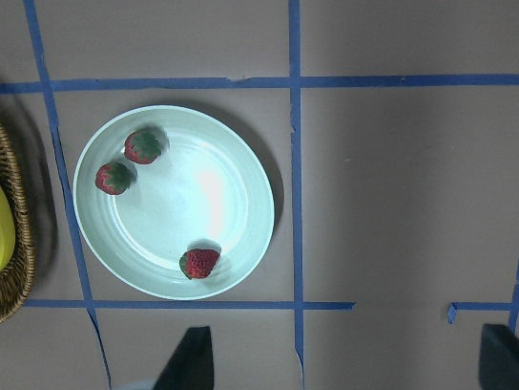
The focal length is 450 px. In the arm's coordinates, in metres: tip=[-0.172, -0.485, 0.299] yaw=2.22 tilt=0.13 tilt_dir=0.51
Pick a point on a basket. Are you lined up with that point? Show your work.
Basket: pixel (17, 272)
Spot straight below the gripper: (335, 169)
Offset right in the image ≈ -0.333 m
Offset up in the image ≈ -0.100 m
Image right, in the arm's axes = (cos(yaw), sin(yaw)) = (cos(2.22), sin(2.22)) = (-0.605, 0.797)
Image up, in the arm's axes = (-sin(yaw), cos(yaw)) = (-0.797, -0.605)
Move = offset right · image right + offset up · image up = -0.333 · (-0.605, 0.797) + (-0.100) · (-0.797, -0.605) = (0.281, -0.205) m
Target = tip + move = (-0.172, -0.485) + (0.281, -0.205) = (0.109, -0.690) m
Distance to move = √(0.281² + (-0.205)²) = 0.348 m
Lined up (within 0.02 m)? 0.348 ≥ 0.02, so no
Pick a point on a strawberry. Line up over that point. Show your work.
Strawberry: pixel (197, 262)
Spot straight below the gripper: (335, 169)
Offset right in the image ≈ -0.139 m
Offset up in the image ≈ -0.087 m
Image right, in the arm's axes = (cos(yaw), sin(yaw)) = (cos(2.22), sin(2.22)) = (-0.605, 0.797)
Image up, in the arm's axes = (-sin(yaw), cos(yaw)) = (-0.797, -0.605)
Move = offset right · image right + offset up · image up = -0.139 · (-0.605, 0.797) + (-0.087) · (-0.797, -0.605) = (0.153, -0.058) m
Target = tip + move = (-0.172, -0.485) + (0.153, -0.058) = (-0.019, -0.543) m
Distance to move = √(0.153² + (-0.058)²) = 0.164 m
Already lined up (within 0.02 m)? 0.164 ≥ 0.02, so no
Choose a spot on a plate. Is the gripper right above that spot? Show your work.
Plate: pixel (202, 196)
Spot straight below the gripper: (335, 169)
Offset right in the image ≈ -0.133 m
Offset up in the image ≈ -0.025 m
Image right, in the arm's axes = (cos(yaw), sin(yaw)) = (cos(2.22), sin(2.22)) = (-0.605, 0.797)
Image up, in the arm's axes = (-sin(yaw), cos(yaw)) = (-0.797, -0.605)
Move = offset right · image right + offset up · image up = -0.133 · (-0.605, 0.797) + (-0.025) · (-0.797, -0.605) = (0.100, -0.091) m
Target = tip + move = (-0.172, -0.485) + (0.100, -0.091) = (-0.072, -0.576) m
Distance to move = √(0.100² + (-0.091)²) = 0.135 m
Lined up (within 0.02 m)? 0.135 ≥ 0.02, so no
